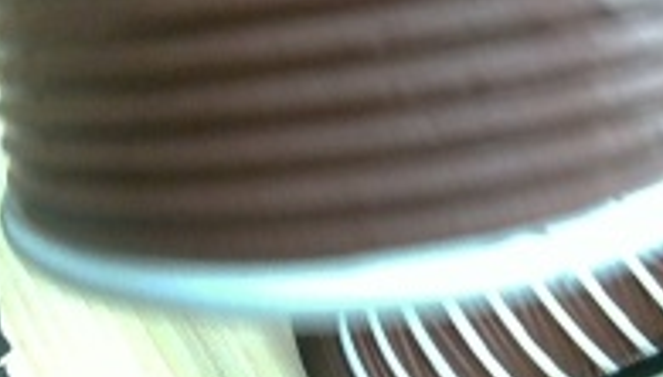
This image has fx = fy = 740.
Question: Give me the depth of point [76, 358].
Answer: 7.1 in

Question: Less than 1 in between the lens and point [321, 66]? Return a boolean.
Answer: False

Question: Tell me the distance between point [90, 371] and point [161, 147].
Answer: 5.3 in

